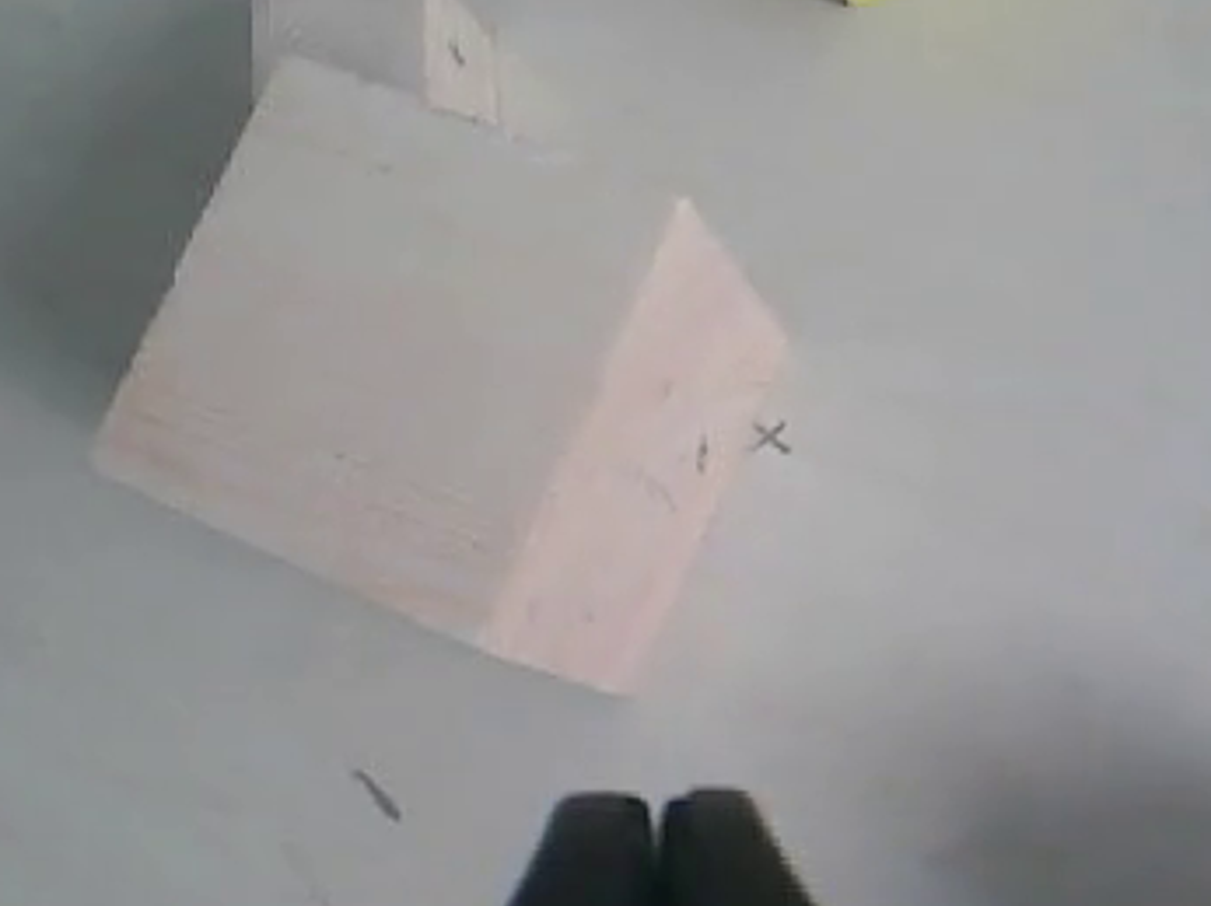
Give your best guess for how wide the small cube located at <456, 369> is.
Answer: 4.2 in.
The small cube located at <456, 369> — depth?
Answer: 10.8 in.
